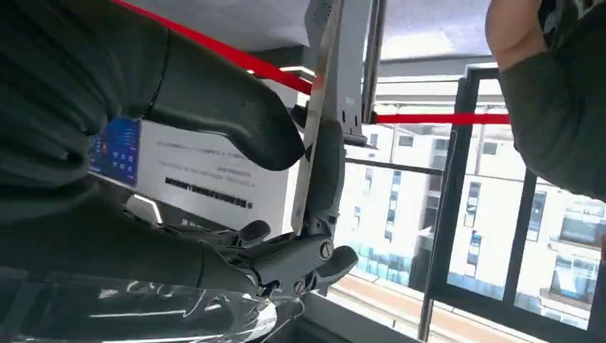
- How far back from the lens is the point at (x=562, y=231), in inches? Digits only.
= 111.2
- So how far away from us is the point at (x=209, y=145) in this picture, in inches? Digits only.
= 163.2
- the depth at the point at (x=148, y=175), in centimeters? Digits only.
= 499.1
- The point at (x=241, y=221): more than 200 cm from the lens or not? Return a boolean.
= True
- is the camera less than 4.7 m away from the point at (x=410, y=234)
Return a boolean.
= True
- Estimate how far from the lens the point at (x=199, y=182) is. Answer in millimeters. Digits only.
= 4248
